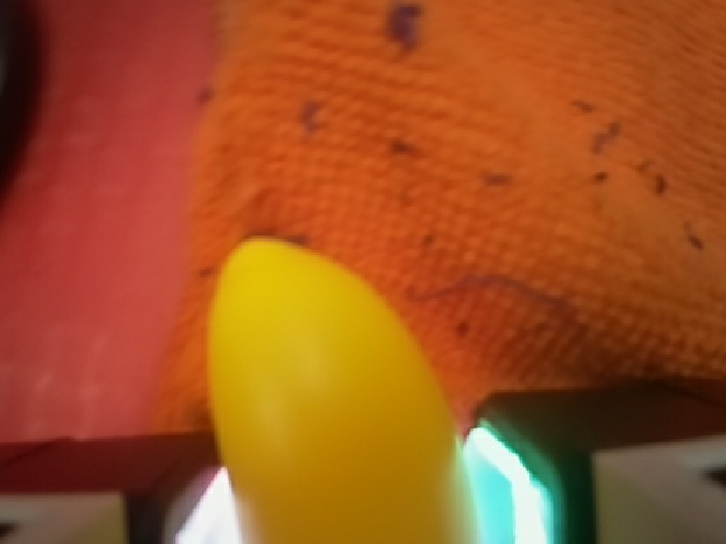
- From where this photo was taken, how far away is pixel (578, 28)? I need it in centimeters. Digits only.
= 6.5
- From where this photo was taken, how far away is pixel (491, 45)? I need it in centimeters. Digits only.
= 6.3
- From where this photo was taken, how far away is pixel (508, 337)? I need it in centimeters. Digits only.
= 6.0
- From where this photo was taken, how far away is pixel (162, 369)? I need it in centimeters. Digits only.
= 7.1
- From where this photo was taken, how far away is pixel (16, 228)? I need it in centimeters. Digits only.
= 7.4
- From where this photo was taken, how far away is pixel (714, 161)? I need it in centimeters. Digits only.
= 6.5
